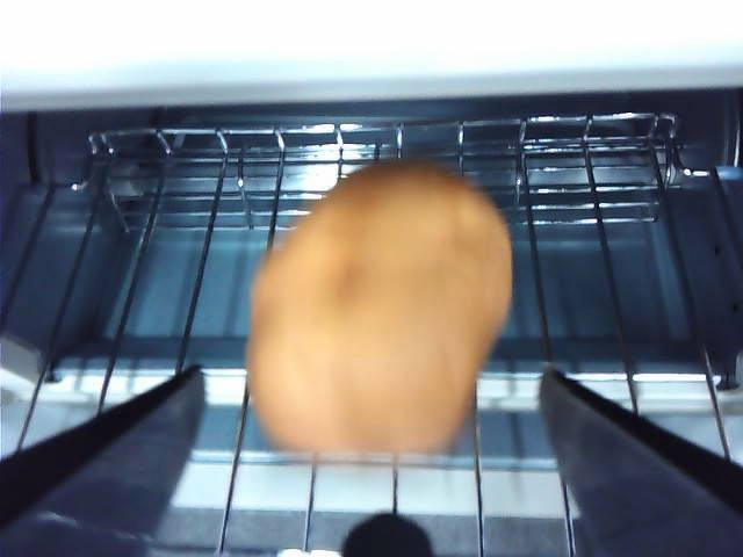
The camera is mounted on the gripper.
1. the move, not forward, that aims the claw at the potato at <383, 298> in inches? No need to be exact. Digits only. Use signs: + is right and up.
0, 1
